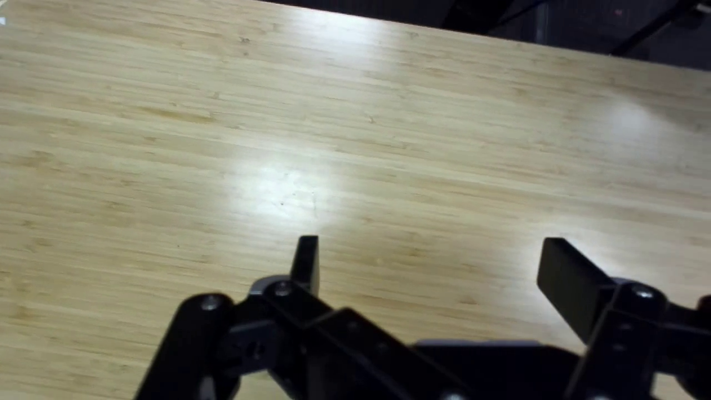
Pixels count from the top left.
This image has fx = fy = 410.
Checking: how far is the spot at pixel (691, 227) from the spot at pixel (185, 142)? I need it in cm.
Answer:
52.9
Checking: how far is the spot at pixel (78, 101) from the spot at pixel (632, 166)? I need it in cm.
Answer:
57.2
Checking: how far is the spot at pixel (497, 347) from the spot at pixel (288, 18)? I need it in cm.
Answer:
40.9
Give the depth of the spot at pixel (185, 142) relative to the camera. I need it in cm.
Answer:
41.2
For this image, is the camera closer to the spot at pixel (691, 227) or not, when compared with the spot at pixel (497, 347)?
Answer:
no
